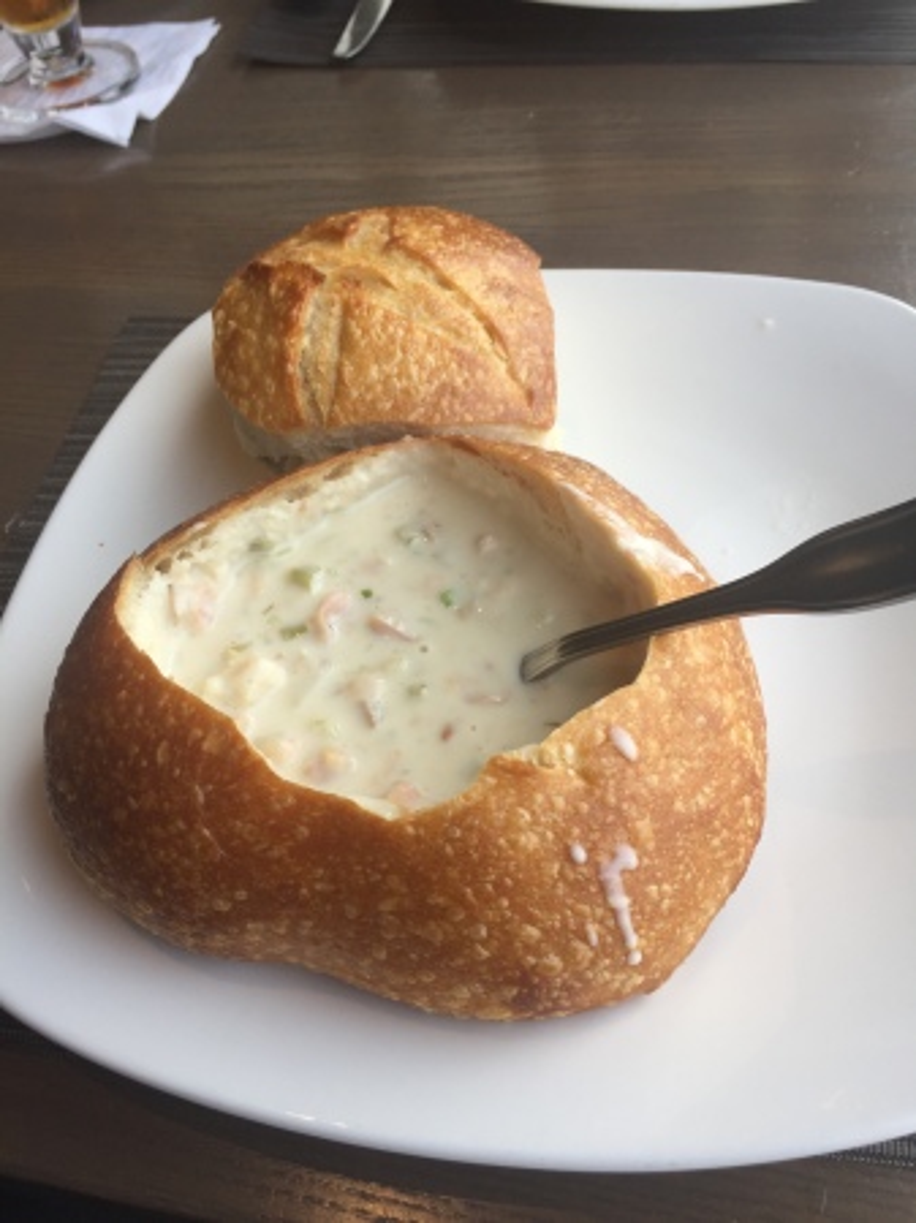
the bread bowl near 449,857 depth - 42.0 cm
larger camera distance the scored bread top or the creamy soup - the scored bread top
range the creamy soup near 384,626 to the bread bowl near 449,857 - 6.4 cm
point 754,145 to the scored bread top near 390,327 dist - 22.2 cm
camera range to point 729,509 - 53.7 cm
